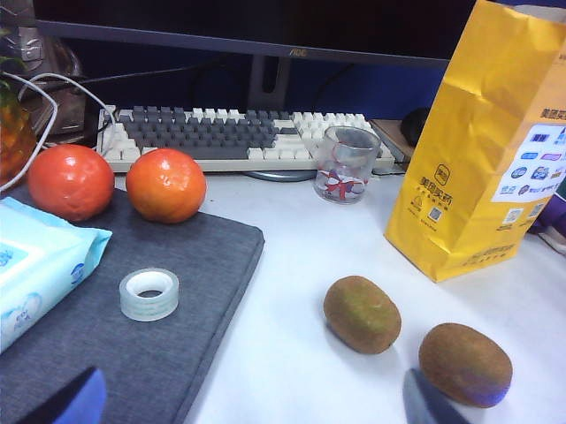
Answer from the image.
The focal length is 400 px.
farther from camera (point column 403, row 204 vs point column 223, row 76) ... Point column 223, row 76.
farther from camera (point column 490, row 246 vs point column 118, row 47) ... Point column 118, row 47.
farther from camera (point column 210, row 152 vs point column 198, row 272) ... Point column 210, row 152.
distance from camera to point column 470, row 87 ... 38.0 centimetres.
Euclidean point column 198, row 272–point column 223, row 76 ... 40.7 centimetres.
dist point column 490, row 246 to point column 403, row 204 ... 10.3 centimetres.
